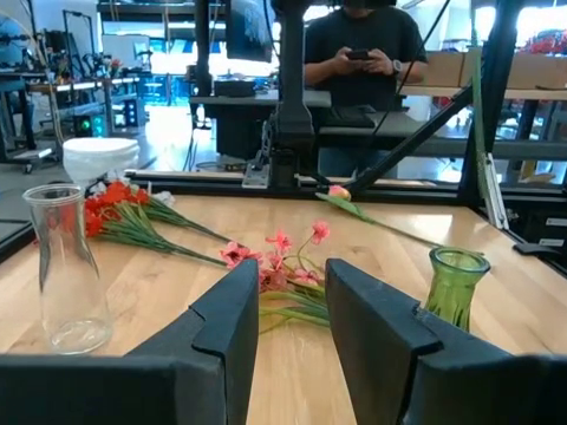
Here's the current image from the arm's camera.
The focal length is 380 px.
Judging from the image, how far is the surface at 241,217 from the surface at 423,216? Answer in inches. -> ~13.5 in
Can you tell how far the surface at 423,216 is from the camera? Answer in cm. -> ~73.5 cm
